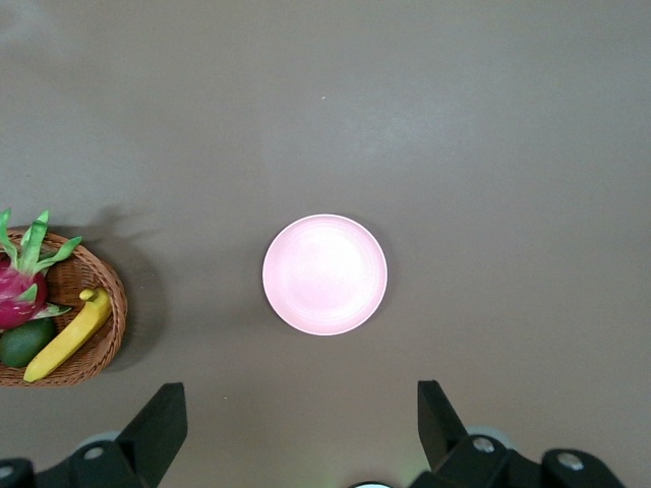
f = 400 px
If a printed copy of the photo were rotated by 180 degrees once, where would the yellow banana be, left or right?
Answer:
right
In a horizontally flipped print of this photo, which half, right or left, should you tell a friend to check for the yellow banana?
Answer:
right
